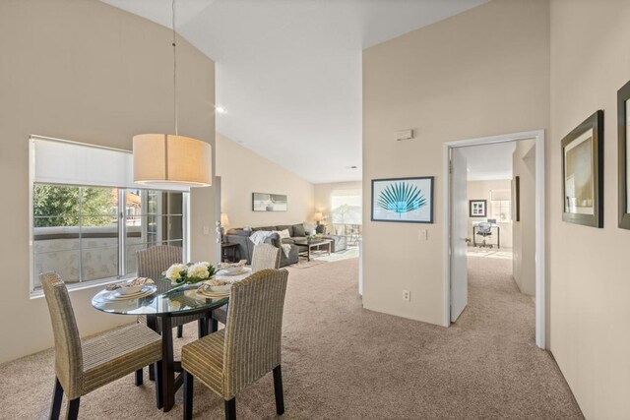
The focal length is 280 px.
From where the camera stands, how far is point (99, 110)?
2.96 meters

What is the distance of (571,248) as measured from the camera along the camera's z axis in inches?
81.1

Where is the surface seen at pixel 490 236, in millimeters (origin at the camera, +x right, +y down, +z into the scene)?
(5809, 879, 9352)

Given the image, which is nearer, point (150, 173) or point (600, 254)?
point (600, 254)

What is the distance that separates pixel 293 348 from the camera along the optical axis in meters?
2.69

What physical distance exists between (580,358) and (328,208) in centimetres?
938

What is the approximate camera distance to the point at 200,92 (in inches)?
154

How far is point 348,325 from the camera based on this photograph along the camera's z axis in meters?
3.21

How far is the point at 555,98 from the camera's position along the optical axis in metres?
2.43

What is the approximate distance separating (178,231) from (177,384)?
2214 millimetres

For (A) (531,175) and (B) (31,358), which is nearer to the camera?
(B) (31,358)

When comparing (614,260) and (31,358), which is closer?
(614,260)

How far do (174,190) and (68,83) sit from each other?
148cm

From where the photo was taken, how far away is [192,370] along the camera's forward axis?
1677 mm

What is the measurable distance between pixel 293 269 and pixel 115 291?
4.46 metres

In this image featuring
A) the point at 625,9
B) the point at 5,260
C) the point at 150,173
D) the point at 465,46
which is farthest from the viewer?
the point at 465,46

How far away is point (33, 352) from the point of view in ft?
8.46

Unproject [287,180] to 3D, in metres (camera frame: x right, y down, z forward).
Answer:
(-0.94, -1.03, 9.84)

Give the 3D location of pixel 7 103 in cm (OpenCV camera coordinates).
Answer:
(-262, -91, 241)

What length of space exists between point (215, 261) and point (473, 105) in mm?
3810

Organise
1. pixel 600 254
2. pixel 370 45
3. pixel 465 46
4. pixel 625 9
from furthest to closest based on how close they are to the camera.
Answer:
1. pixel 370 45
2. pixel 465 46
3. pixel 600 254
4. pixel 625 9

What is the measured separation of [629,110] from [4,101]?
4185 millimetres

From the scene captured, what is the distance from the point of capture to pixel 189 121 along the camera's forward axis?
3.75 metres
